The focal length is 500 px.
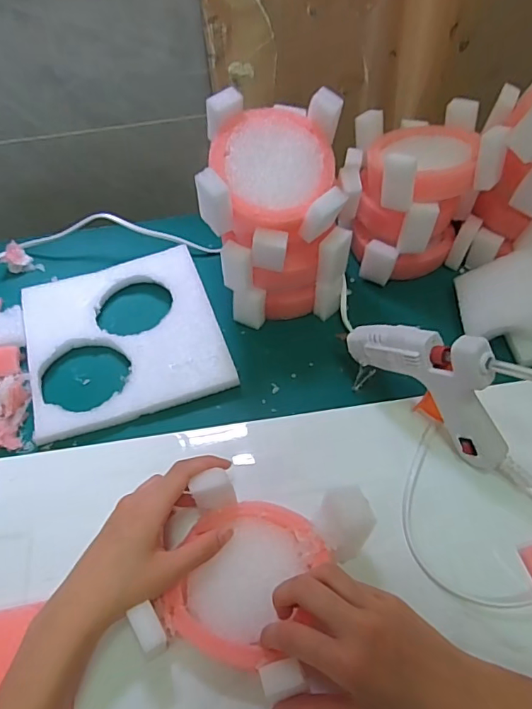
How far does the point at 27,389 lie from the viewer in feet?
1.43

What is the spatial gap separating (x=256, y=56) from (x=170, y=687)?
62.0cm

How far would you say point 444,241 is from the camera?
521 millimetres

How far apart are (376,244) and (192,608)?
355 millimetres

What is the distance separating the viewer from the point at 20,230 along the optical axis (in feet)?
2.29

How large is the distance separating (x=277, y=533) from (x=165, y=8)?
1.785ft

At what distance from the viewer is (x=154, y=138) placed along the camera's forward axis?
0.66 m

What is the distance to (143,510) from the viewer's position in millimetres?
314

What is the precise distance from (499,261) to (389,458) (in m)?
0.21

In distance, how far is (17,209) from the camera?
68.3 centimetres

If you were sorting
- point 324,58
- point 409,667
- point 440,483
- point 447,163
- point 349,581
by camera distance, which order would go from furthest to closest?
point 324,58 → point 447,163 → point 440,483 → point 349,581 → point 409,667

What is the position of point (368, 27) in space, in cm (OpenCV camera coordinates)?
(11.5, -36.6, 59.6)

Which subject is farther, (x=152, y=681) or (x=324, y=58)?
(x=324, y=58)

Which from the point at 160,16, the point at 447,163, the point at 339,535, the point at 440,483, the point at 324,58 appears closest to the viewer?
the point at 339,535

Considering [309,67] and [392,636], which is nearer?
[392,636]

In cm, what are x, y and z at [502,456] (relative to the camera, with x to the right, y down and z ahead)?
(17.2, 7.6, 36.9)

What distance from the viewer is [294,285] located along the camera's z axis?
1.525ft

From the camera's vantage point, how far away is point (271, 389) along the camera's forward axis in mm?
446

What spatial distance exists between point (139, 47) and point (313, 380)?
1.416 feet

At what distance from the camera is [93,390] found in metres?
0.44

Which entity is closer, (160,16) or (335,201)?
(335,201)

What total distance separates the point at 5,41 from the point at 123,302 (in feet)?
1.03

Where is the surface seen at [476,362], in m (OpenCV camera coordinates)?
(0.135, 0.006, 0.328)
